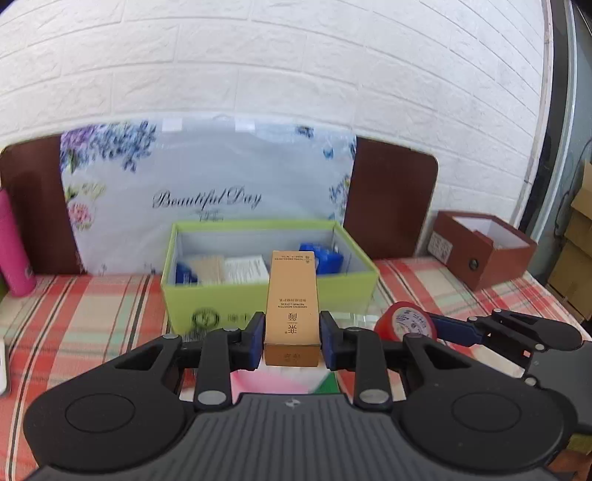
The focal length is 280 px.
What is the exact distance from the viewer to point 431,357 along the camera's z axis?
0.083m

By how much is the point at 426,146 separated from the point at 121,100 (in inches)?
22.34

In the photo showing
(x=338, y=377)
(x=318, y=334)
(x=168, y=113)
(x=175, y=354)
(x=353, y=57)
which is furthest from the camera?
(x=353, y=57)

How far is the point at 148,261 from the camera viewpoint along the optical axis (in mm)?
430

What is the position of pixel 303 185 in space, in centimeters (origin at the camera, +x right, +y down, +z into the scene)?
(1.8, -10.6, 44.1)

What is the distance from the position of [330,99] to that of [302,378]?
1.349 feet

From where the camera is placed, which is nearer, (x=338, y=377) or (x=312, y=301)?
(x=312, y=301)

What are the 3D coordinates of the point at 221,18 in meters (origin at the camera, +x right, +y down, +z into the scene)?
(-0.104, -0.342, 0.287)

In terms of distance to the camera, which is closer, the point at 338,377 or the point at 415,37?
the point at 338,377

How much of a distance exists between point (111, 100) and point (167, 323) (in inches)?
13.57

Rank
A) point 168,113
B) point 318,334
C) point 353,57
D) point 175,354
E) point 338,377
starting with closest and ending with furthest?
point 175,354 → point 318,334 → point 338,377 → point 168,113 → point 353,57

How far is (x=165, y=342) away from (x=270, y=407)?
5.2 cm

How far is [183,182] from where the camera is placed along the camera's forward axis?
381 mm

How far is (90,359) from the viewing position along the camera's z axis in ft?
0.858

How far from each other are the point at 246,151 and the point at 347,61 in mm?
231

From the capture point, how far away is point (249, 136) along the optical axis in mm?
378

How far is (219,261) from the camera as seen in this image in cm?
40.8

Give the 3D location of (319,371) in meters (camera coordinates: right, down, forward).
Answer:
(0.030, 0.138, 0.292)

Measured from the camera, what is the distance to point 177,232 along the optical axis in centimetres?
41.2

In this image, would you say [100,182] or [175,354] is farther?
[100,182]

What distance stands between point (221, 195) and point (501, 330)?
39.6 centimetres

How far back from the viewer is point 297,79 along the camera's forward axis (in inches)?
14.62

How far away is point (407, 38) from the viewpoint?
36.5 centimetres
